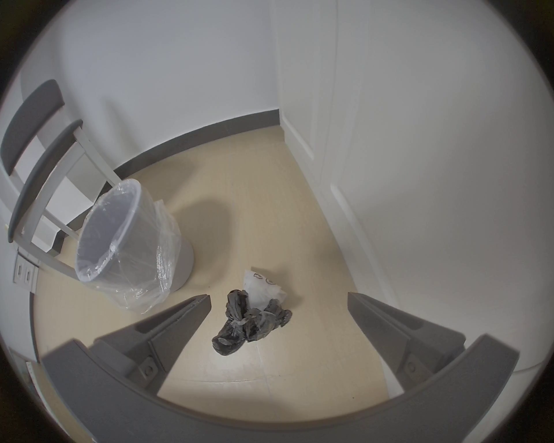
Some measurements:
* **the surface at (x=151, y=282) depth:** 20.0 centimetres
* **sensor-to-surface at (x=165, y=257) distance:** 22.0 centimetres
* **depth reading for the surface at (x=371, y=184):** 18.3 centimetres
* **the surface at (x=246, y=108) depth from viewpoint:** 63.9 centimetres
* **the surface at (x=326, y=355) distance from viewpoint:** 24.9 centimetres
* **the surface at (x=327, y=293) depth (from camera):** 32.2 centimetres
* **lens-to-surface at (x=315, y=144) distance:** 32.1 centimetres
